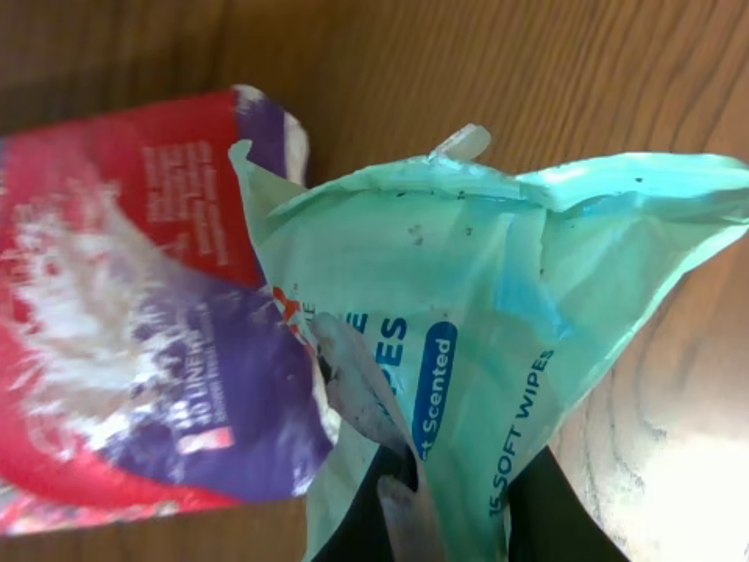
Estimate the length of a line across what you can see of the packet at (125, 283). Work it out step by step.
Physical span ~ 12.8 cm
Edges: (112, 115), (144, 515)
Span in the image = sqrt((144 - 112)**2 + (515 - 115)**2) = 401 px
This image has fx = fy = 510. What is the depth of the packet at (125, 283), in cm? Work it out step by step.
Depth = focal length * physical span / span in the image = 510 * 12.8 / 401 = 16.3 cm
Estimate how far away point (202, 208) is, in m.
0.153
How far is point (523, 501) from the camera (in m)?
0.062
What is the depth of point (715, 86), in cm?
20.9
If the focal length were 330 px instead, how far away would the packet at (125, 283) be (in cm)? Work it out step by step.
Depth = focal length * physical span / span in the image = 330 * 12.8 / 401 = 10.5 cm
